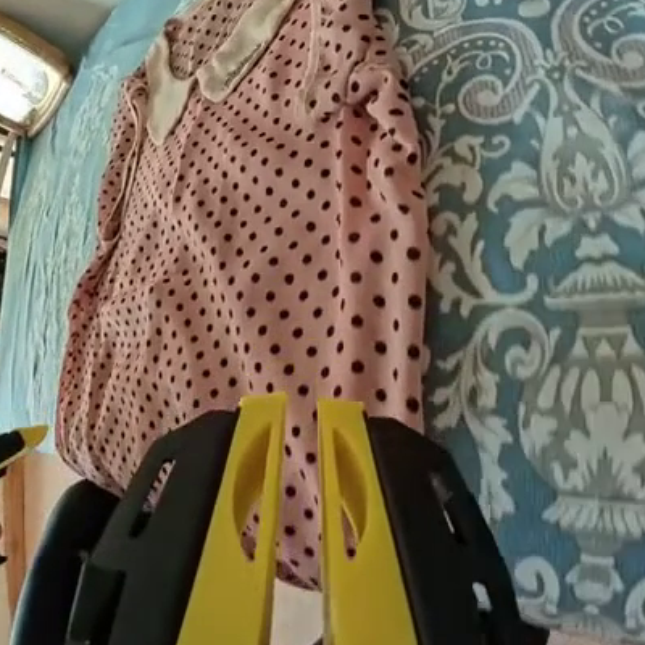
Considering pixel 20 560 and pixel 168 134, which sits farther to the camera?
pixel 20 560

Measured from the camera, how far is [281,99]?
0.39 meters

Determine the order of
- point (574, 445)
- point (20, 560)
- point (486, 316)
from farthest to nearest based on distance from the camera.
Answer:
point (20, 560)
point (486, 316)
point (574, 445)

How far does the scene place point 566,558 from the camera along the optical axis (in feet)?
0.54

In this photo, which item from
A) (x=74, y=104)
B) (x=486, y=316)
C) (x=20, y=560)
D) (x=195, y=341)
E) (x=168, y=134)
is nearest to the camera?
(x=486, y=316)

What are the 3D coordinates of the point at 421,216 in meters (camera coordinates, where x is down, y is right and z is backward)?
(-0.060, 0.055, -0.250)

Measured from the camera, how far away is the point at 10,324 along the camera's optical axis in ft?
3.62

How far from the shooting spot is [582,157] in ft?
0.68

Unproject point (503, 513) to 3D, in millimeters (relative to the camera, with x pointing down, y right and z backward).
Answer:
(86, 87, -189)

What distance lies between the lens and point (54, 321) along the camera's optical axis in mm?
784

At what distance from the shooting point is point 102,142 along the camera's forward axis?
78.6 centimetres

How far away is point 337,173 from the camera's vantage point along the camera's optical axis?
30.5cm

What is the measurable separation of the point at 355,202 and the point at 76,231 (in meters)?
0.70

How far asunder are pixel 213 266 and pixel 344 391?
0.19 meters

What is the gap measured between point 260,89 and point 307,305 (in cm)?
24.5

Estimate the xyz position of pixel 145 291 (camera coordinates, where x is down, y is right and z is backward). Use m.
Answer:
(-0.037, -0.182, -0.450)

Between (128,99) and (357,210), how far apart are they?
1.791 ft

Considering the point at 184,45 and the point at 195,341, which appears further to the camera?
the point at 184,45

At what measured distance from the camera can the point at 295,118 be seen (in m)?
0.37

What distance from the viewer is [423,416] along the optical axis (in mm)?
231

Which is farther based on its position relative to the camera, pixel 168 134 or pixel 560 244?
pixel 168 134

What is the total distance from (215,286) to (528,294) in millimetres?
259

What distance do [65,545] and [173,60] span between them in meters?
0.69
